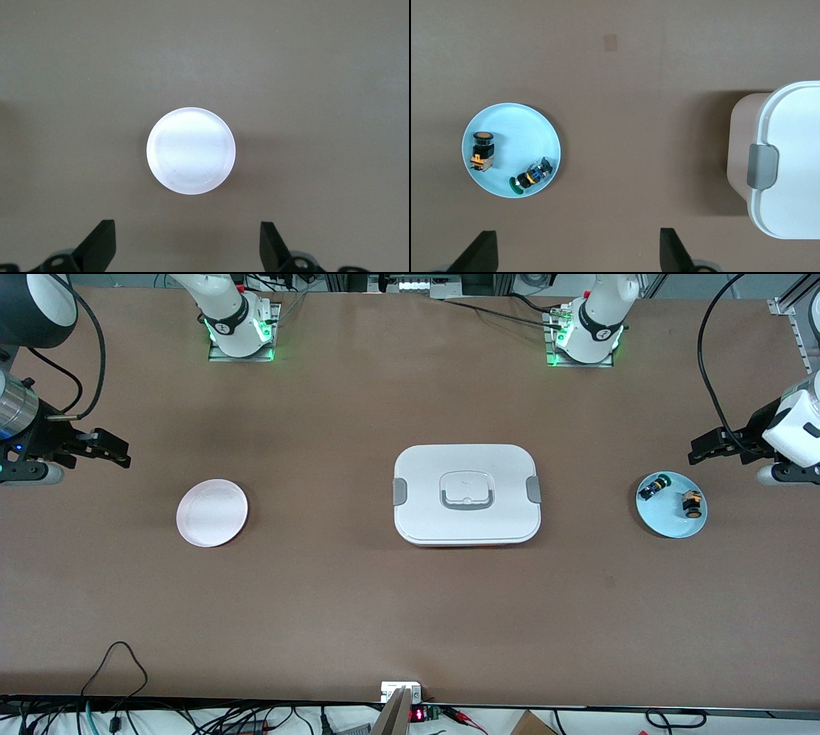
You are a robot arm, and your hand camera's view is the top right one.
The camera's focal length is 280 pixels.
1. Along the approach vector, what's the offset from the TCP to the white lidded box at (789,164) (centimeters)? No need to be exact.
About 22 centimetres, forward only.
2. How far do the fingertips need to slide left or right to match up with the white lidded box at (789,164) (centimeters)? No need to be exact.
I'd say 28 centimetres right.
